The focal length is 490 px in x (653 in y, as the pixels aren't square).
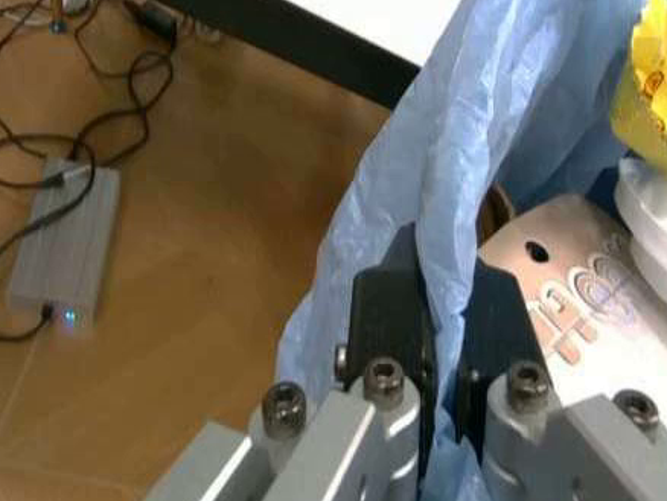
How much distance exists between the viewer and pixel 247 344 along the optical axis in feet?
3.39

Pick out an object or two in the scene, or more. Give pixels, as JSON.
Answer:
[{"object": "bag", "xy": [512, 89]}]

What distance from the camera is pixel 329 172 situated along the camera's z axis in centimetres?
133.3

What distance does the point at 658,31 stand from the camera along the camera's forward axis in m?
0.11

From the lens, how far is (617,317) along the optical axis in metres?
0.13

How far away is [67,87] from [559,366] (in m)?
1.30

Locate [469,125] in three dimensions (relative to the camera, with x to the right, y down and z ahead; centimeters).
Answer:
(2.5, -1.7, 8.9)

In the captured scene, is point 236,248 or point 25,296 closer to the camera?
point 25,296

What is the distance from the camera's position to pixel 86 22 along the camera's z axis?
51.62 inches

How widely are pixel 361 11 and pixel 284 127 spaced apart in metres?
1.09

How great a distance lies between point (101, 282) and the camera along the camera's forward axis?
100.5 cm

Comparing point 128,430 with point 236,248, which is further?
point 236,248

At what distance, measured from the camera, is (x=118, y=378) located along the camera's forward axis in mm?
930

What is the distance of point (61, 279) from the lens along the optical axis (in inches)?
37.04

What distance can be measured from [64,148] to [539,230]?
1173mm

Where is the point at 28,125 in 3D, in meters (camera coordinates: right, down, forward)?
(-0.642, -0.198, 1.117)

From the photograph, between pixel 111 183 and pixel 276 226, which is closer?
pixel 111 183

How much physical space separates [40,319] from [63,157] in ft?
0.98
